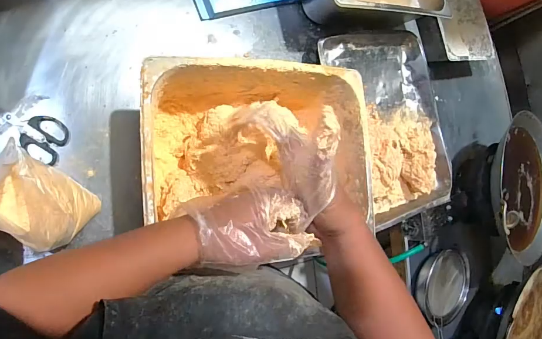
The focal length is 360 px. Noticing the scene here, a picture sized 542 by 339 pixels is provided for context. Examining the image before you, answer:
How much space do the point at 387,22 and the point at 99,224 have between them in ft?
2.365

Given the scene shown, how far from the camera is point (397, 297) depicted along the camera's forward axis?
37.2 cm

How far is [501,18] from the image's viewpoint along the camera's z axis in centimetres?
119.2

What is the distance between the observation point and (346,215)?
0.398m

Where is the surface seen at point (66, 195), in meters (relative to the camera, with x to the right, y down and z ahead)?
(-0.263, 0.037, 0.411)

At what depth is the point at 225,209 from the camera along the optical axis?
1.190ft

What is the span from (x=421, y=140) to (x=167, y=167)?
1.684 feet

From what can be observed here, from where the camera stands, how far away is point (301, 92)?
0.560 m

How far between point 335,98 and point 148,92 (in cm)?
29.6

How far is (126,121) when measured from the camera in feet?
1.727

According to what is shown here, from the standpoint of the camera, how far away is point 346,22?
2.245ft

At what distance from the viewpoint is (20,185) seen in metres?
0.372

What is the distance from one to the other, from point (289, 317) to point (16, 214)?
350mm

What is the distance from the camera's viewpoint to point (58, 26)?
0.483 metres

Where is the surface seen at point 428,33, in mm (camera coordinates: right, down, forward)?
(495, -412, 983)

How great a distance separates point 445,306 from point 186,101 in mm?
983

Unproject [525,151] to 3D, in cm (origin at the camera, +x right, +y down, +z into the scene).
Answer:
(83.3, -4.8, 95.6)
